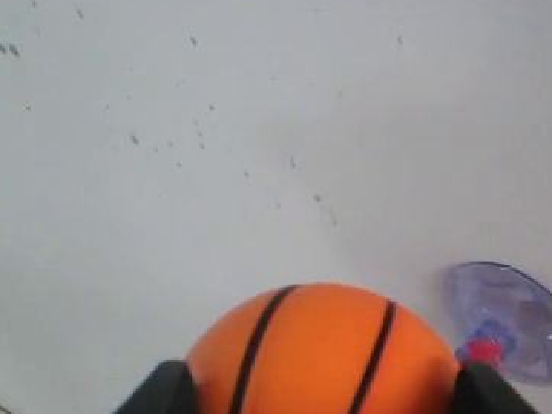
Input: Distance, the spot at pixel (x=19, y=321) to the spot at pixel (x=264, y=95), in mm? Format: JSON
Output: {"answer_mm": 336}
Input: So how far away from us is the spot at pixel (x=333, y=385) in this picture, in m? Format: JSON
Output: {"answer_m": 0.111}
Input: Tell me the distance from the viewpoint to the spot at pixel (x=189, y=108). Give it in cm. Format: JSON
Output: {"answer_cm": 27.1}
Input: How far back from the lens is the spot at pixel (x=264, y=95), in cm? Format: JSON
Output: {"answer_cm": 24.1}
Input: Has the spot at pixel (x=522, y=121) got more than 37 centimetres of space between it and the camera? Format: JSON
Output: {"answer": false}
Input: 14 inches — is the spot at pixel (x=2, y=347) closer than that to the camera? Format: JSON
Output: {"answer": false}
